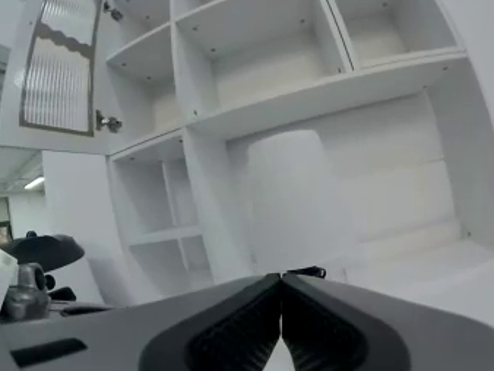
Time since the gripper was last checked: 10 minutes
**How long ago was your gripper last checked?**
My gripper was last checked 10 minutes ago.

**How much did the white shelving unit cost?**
I can't tell the shelving unit's price from what I see.

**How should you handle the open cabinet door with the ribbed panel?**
Swing it gently by its frame.

**What's the item at pixel <301, 199>'s width?**
roughly 131mm

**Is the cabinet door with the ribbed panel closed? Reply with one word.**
No

**What is the depth value of the item at pixel <301, 199>?**
roughly 287mm

